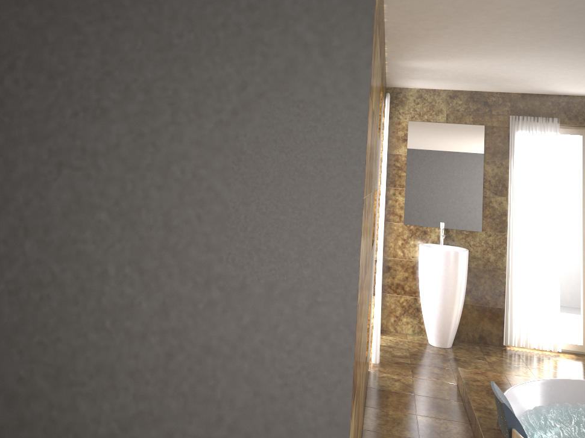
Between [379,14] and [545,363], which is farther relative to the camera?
[545,363]

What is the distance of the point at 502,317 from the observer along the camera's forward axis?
5.45 m

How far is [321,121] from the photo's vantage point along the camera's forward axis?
71.6 inches

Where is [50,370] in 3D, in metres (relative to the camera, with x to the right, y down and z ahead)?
(-0.88, 0.53, 2.06)

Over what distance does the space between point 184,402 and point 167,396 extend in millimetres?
66

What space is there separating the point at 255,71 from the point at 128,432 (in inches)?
52.4

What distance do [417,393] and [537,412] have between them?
783mm

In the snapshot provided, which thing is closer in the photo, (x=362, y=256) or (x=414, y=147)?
(x=362, y=256)

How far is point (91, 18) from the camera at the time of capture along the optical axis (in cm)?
195

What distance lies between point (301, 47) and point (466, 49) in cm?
232

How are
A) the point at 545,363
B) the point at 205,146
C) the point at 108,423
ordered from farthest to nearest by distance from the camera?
1. the point at 545,363
2. the point at 108,423
3. the point at 205,146

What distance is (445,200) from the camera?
545 cm

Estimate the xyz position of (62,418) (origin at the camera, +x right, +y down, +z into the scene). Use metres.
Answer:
(-0.82, 0.69, 2.06)

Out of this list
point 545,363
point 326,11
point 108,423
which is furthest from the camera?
point 545,363

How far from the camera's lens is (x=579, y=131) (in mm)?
5264

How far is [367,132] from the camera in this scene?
1.79 metres

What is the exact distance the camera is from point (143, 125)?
1939mm

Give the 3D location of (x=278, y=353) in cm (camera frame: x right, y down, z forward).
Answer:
(-5, 44, 190)

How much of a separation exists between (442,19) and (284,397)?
230 cm

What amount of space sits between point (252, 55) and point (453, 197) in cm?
403

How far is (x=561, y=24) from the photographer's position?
9.65 ft

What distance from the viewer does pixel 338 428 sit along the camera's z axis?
6.17 feet
